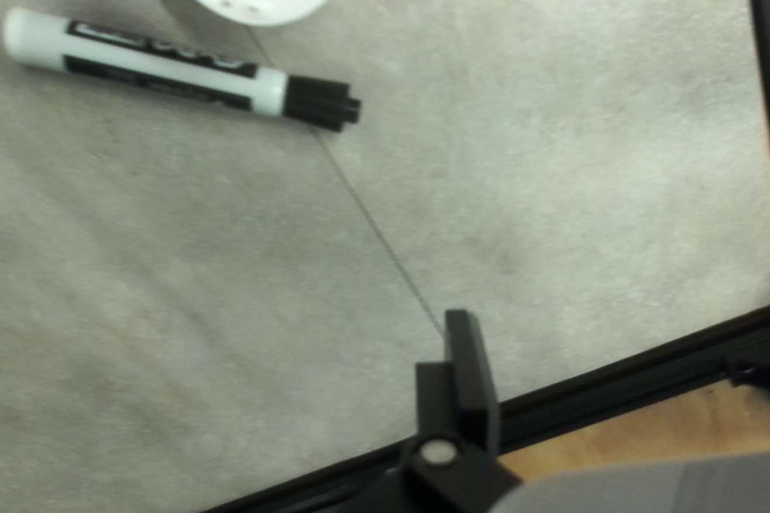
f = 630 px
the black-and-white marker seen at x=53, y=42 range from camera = 209mm
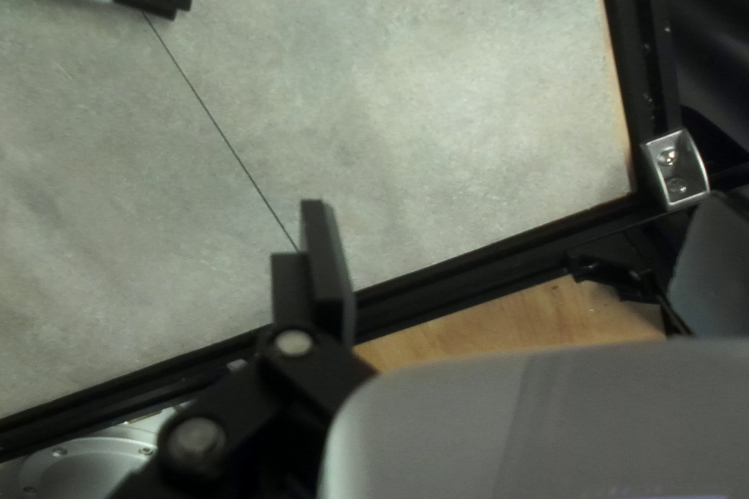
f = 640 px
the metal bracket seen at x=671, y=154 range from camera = 283mm
